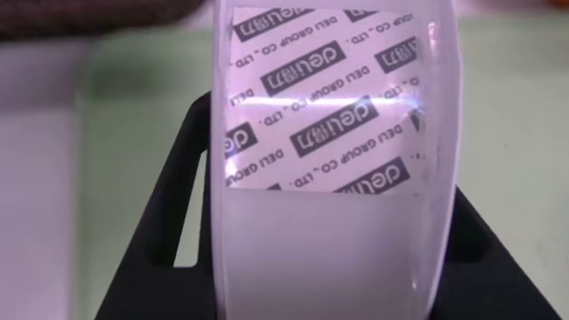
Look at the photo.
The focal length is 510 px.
Given the spot at (112,263) and the spool at pixel (326,273), the farther one from the lens is the spot at (112,263).
The z-distance from the camera to the spot at (299,119) is 8 cm.
From where the picture was taken, the spot at (513,234) is about 32 cm away.
